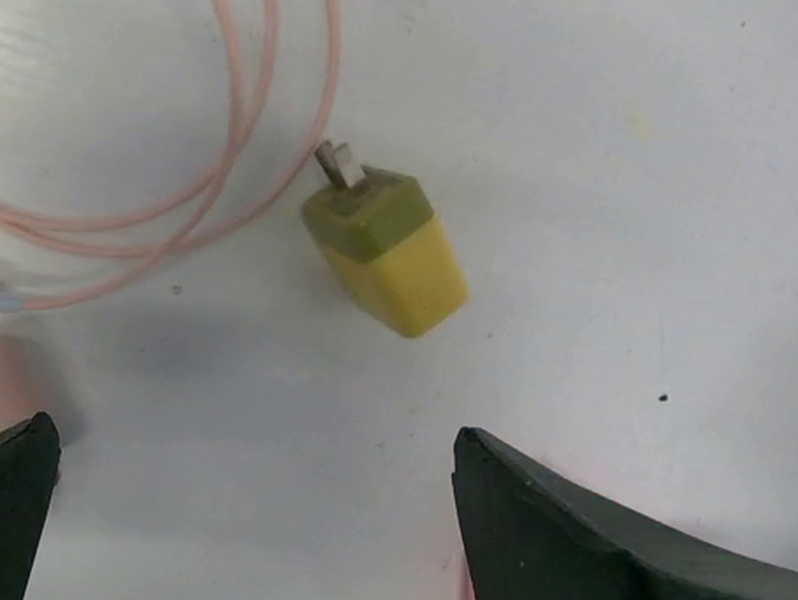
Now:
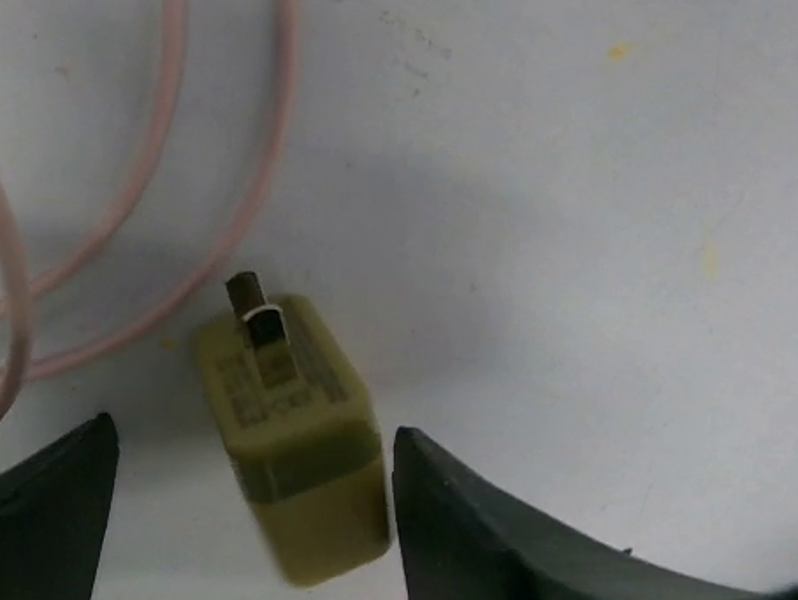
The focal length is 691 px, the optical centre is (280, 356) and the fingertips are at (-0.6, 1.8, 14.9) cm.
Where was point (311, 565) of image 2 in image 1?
[417, 315]
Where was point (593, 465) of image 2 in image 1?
[606, 308]
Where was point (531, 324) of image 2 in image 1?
[522, 184]
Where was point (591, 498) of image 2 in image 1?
[615, 340]
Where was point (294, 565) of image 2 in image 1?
[404, 318]
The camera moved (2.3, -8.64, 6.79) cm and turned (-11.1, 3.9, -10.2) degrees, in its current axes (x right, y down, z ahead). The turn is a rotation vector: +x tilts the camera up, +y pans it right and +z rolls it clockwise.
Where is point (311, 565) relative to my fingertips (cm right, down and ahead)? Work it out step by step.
Match in image 1: (417, 315)
Lens distortion: small
Without the rotation = (417, 315) rotated by (11.1, -3.9, 10.2) degrees = (389, 201)
Parallax in y = 201 - 565 = -364 px
Pixels from centre = 201 - 356 = -155 px
Depth = (focal length · move down - pixels from centre · move ahead) / parallax = (691 · (-8.64) - (-155) · 6.79) / (-364) = (-5970.24 - (-1052.45)) / (-364) = -4917.79 / (-364) = 13.5 cm
Right of the camera = (x - centre x) · depth / focal length = (311 - 280) · 13.5 / 691 = 0.6 cm
Down from the camera = (y - centre y) · depth / focal length = (565 - 356) · 13.5 / 691 = 4.1 cm
From the fingertips = (right, down, depth) - fingertips = (0.6, 4.1, 13.5) - (-0.6, 1.8, 14.9) = (1.2, 2.3, -1.4) cm
Between the fingers? maybe
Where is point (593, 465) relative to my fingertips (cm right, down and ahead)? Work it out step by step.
Match in image 1: (606, 308)
Lens distortion: small
Without the rotation = (606, 308) rotated by (11.1, -3.9, 10.2) degrees = (573, 229)
Parallax in y = 229 - 465 = -236 px
Pixels from centre = 229 - 356 = -127 px
Depth = (focal length · move down - pixels from centre · move ahead) / parallax = (691 · (-8.64) - (-127) · 6.79) / (-236) = (-5970.24 - (-862.33)) / (-236) = -5107.91 / (-236) = 21.6 cm
Right of the camera = (x - centre x) · depth / focal length = (593 - 280) · 21.6 / 691 = 9.8 cm
Down from the camera = (y - centre y) · depth / focal length = (465 - 356) · 21.6 / 691 = 3.4 cm
From the fingertips = (right, down, depth) - fingertips = (9.8, 3.4, 21.6) - (-0.6, 1.8, 14.9) = (10.4, 1.6, 6.7) cm
Between the fingers? no
